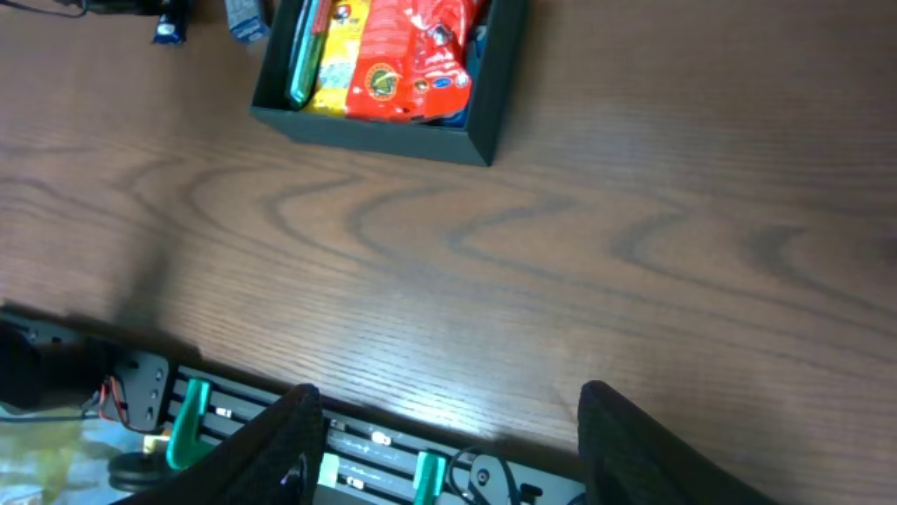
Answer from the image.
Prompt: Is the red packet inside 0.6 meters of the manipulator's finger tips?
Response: Yes.

